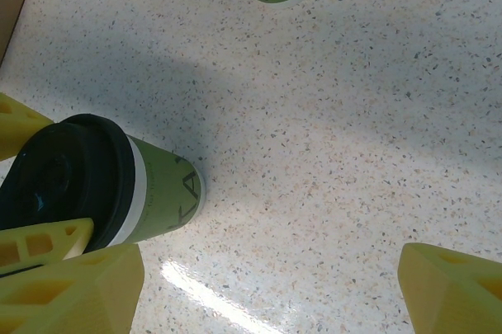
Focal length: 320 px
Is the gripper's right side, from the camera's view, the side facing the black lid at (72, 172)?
no
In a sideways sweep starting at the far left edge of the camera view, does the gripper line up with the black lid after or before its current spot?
before
